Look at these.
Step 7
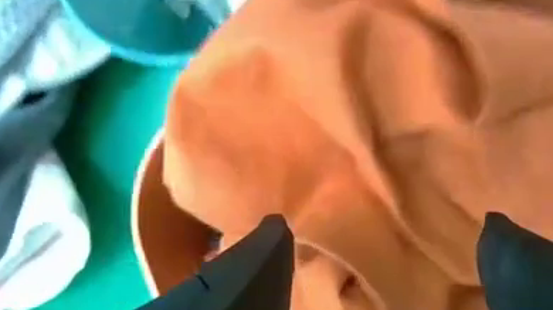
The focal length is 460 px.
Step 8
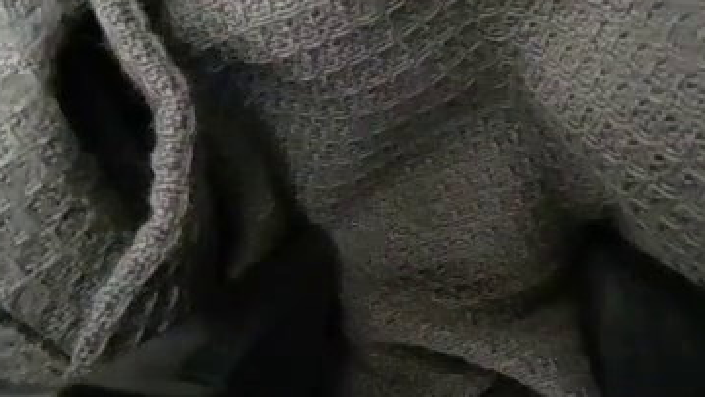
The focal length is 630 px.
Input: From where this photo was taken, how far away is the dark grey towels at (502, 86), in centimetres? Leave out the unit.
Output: 7.8
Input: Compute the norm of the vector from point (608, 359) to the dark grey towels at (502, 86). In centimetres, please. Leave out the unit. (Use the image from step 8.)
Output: 4.2
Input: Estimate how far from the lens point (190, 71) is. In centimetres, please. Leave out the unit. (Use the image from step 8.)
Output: 7.6
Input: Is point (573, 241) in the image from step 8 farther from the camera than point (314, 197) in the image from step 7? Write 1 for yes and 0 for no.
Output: 0
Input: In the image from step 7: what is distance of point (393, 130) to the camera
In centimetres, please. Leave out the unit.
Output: 14.3
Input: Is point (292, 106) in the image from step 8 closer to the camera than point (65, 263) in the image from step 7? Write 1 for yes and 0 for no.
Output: 1
